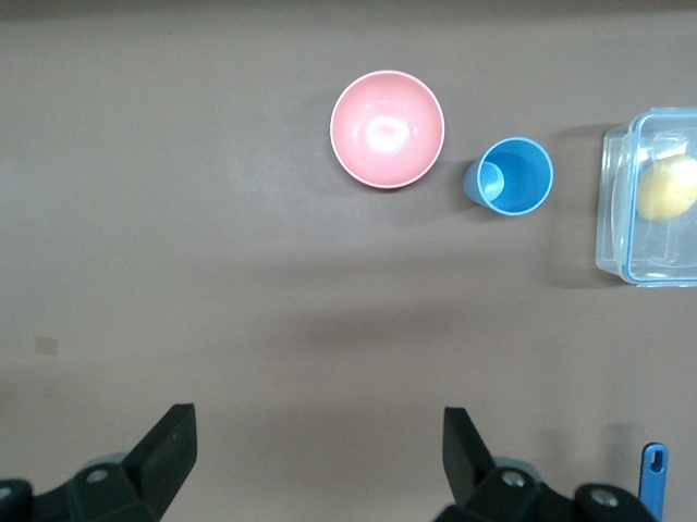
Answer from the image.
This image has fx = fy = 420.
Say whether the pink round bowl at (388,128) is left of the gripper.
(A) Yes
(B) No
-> (B)
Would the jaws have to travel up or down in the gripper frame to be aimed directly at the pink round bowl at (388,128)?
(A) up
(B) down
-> (A)
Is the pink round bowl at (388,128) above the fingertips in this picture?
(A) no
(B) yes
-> (B)
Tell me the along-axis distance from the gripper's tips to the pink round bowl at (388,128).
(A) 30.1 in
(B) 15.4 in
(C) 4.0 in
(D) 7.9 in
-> (B)
